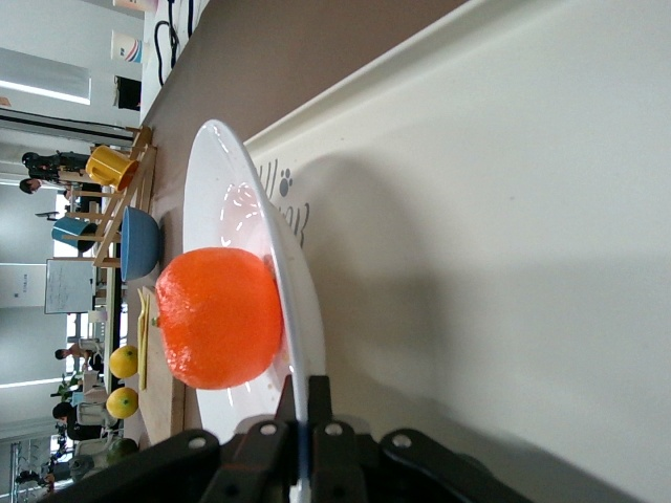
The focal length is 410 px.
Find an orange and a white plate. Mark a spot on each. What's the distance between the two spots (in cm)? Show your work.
Orange: pixel (217, 298), depth ≈ 17.3 cm
White plate: pixel (229, 212), depth ≈ 24.4 cm
Difference in the image plane ≈ 4.6 cm
Depth difference = 24.4 - 17.3 = 7.1 cm
Straight-line distance = √(difference in the image plane² + depth difference²) = √(4.6² + 7.1²) = 8.5 cm
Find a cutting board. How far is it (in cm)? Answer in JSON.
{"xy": [161, 398], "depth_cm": 57.3}
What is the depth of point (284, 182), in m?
0.272
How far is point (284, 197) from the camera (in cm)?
27.0
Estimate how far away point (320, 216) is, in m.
0.230
